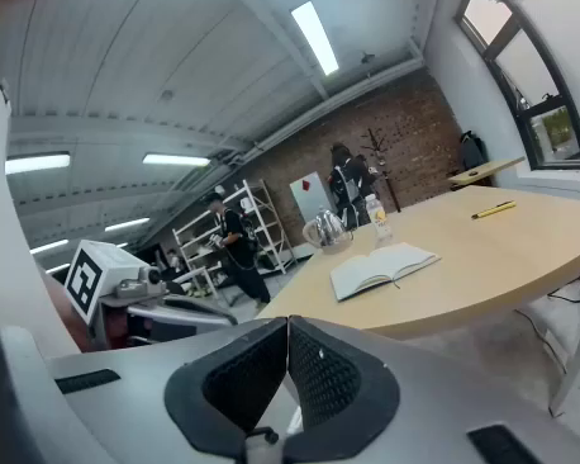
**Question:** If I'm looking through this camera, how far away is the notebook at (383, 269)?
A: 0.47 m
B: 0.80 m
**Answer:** A

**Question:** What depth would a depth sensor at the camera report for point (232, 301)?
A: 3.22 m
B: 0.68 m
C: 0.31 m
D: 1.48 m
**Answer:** A

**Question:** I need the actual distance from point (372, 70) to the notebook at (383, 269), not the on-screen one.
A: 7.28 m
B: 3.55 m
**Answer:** B

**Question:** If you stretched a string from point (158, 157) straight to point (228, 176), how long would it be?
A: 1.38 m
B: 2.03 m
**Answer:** B

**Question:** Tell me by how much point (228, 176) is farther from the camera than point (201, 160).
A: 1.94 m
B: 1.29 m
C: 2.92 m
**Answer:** B

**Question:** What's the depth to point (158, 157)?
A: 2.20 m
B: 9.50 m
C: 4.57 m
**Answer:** A

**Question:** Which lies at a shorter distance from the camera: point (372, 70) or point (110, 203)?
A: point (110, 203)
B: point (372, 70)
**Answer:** B

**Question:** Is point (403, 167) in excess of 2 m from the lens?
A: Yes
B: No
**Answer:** A

